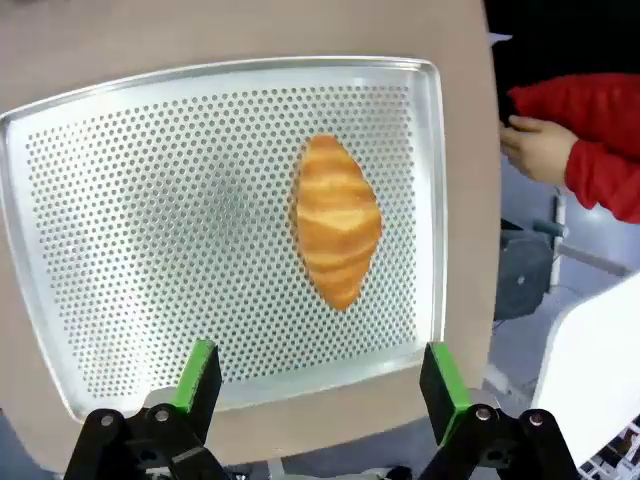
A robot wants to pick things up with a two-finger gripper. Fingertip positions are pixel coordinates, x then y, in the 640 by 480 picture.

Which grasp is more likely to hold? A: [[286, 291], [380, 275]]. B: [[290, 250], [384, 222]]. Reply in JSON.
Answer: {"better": "B", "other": "off_balance"}

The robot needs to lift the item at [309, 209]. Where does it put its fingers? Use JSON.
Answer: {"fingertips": [[284, 229], [384, 220]]}

